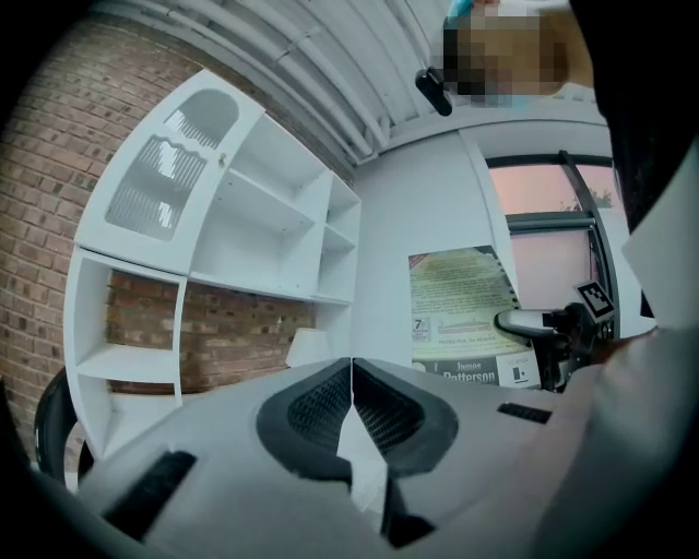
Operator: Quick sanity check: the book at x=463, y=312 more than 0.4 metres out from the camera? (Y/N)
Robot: N
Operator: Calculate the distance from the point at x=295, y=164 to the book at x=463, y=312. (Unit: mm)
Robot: Approximately 905 millimetres.
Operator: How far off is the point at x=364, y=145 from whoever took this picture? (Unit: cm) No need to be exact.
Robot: That's 117 centimetres.
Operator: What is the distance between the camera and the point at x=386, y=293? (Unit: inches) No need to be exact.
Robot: Looks like 44 inches.
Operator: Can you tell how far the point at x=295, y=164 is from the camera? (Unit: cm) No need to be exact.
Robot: 70 centimetres, roughly.
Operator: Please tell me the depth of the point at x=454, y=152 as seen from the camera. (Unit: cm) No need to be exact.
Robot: Looks like 103 centimetres.
